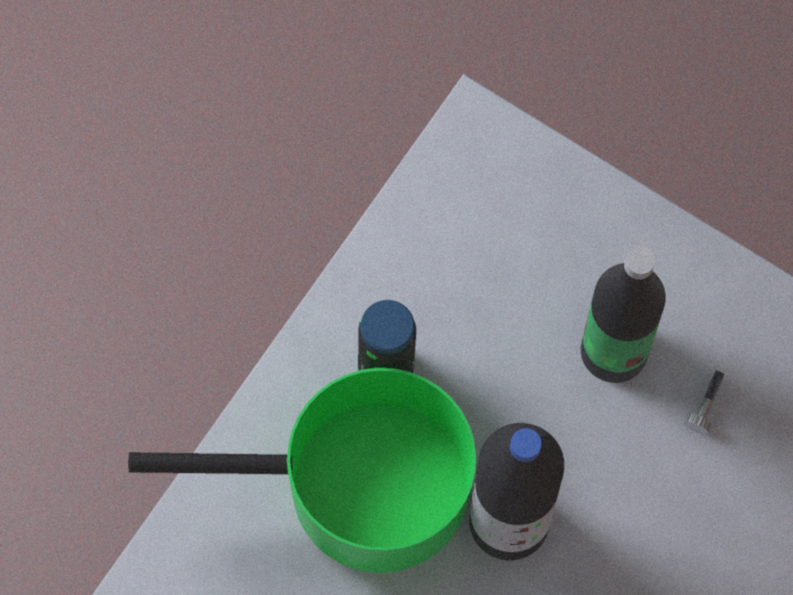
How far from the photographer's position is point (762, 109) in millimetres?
4104

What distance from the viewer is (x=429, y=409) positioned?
3138mm

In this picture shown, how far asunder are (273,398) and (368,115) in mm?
993

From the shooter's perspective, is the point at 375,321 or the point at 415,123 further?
the point at 415,123

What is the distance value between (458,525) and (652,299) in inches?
13.27

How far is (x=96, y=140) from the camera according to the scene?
4072 millimetres

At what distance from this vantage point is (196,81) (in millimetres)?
4104

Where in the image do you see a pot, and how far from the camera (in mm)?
(364, 468), 3147 mm

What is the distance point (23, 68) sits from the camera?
4106mm

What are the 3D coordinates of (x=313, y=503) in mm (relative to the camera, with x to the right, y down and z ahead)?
(-91, 225, 3133)

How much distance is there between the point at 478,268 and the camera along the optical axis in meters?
3.229

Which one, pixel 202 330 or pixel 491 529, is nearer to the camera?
pixel 491 529

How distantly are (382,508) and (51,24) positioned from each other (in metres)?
1.269

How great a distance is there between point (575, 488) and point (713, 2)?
1.223m

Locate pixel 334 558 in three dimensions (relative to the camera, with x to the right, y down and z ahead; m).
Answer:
(-0.068, 0.282, 3.108)

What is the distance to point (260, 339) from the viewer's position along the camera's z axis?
13.059 ft

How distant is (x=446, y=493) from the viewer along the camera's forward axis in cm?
313.9

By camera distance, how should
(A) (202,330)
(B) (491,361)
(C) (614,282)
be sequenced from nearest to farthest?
1. (C) (614,282)
2. (B) (491,361)
3. (A) (202,330)
